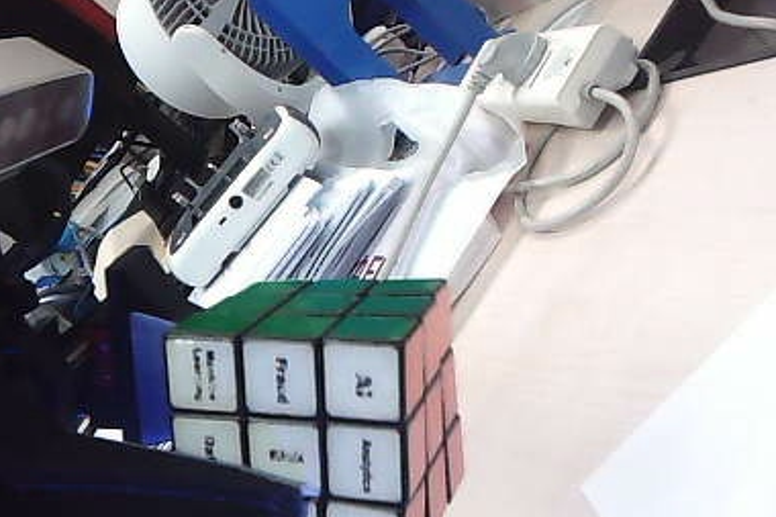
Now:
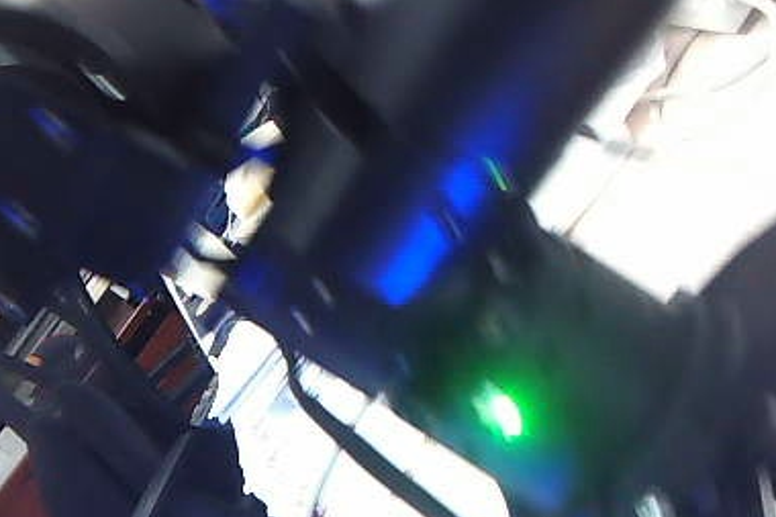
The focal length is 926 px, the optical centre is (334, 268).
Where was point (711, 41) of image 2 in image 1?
[569, 136]
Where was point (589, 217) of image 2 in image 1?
[460, 307]
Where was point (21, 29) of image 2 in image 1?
moved
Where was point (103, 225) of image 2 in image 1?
moved
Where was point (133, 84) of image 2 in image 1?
moved
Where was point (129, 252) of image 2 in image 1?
moved
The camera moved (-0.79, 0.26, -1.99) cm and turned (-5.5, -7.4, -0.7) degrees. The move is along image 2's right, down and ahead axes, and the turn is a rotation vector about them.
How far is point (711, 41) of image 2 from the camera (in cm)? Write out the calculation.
Same point in image 1: (569, 136)
Lens distortion: small
Corrected for the turn = (569, 136) rotated by (5.5, 7.4, 0.7) degrees = (710, 40)
Disparity in x = 710 - 711 = -1 px, too small to triangulate
Depth by eye ≈ 59.0 cm
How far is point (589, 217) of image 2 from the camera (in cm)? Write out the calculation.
Same point in image 1: (460, 307)
Lens distortion: small
Corrected for the turn = (460, 307) rotated by (5.5, 7.4, 0.7) degrees = (585, 220)
Disparity in x = 585 - 589 = -4 px, too small to triangulate
Depth by eye ≈ 59.0 cm
